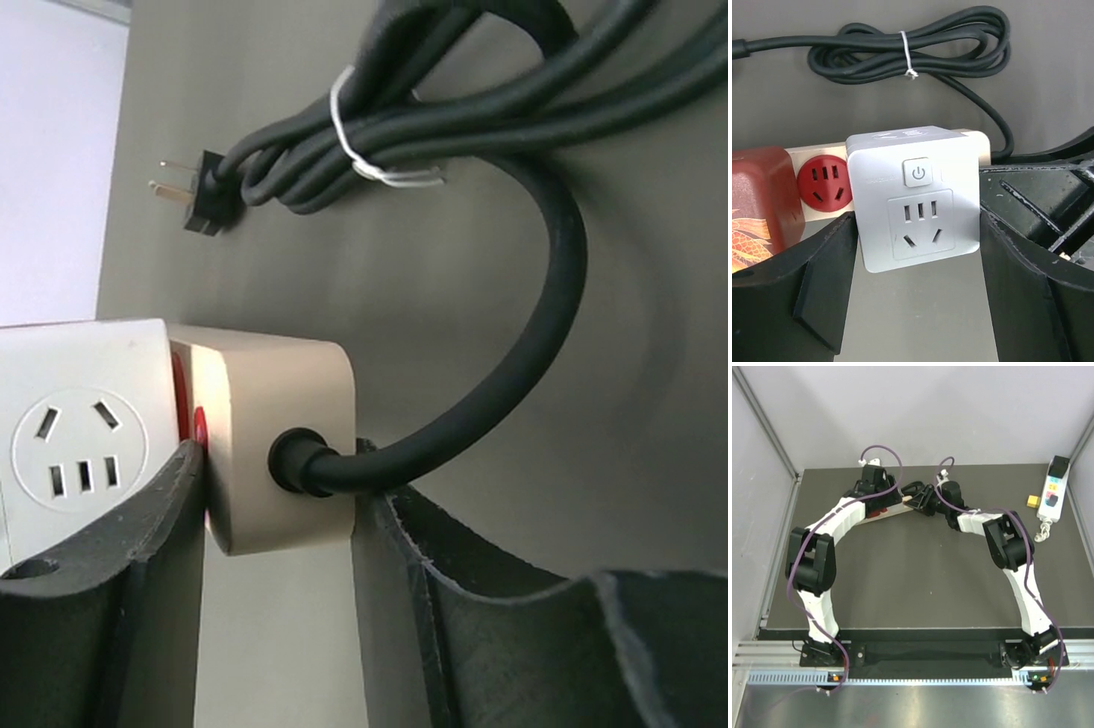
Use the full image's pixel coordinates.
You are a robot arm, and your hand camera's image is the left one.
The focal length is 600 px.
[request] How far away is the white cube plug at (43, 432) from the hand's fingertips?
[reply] Estimated at 6cm.
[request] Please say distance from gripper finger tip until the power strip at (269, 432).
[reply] Approximately 3cm.
